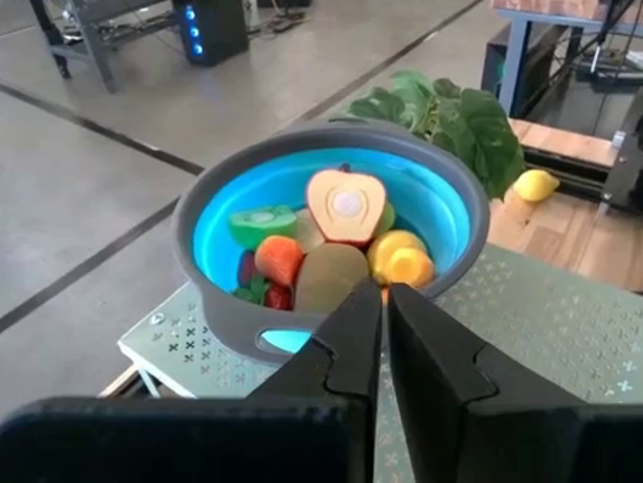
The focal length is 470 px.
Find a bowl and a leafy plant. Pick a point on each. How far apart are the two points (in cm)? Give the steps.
Bowl: pixel (436, 194), depth ≈ 33.9 cm
Leafy plant: pixel (454, 116), depth ≈ 41.6 cm
Difference in the image plane ≈ 8.2 cm
Depth difference = 41.6 − 33.9 = 7.7 cm
Distance = √(difference in the image plane² + depth difference²) = √(8.2² + 7.7²) = 11.2 cm
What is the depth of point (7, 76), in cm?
351.4
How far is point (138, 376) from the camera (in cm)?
45.6
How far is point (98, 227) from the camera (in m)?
2.059
